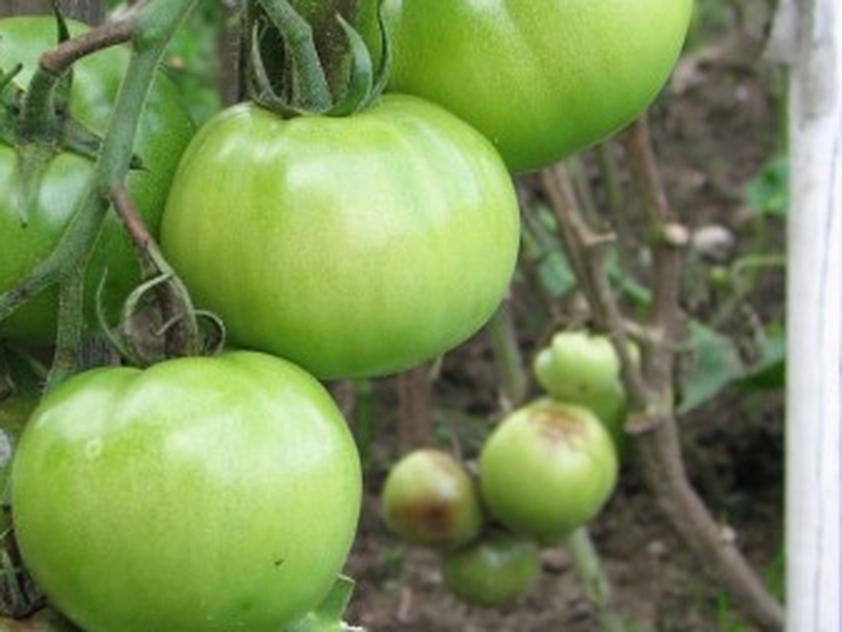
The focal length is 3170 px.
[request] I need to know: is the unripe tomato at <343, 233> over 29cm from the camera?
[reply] yes
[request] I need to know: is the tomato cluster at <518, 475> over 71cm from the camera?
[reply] yes
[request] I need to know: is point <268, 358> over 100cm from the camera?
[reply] no
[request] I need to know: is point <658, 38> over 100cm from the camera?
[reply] no
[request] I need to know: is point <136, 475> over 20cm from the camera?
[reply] yes
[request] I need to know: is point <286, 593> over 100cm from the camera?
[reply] no
